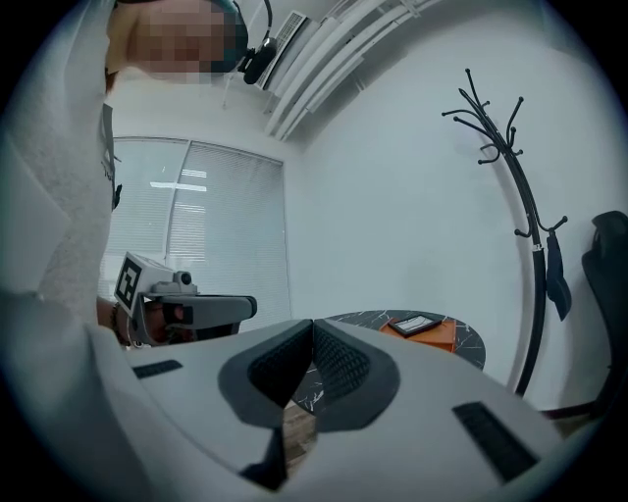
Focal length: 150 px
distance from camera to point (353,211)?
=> 118.5 cm
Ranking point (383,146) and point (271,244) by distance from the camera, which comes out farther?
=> point (271,244)
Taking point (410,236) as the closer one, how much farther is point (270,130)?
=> 77.3 cm
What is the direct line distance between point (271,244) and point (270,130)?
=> 149.5 cm
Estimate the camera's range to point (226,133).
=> 131.6 cm
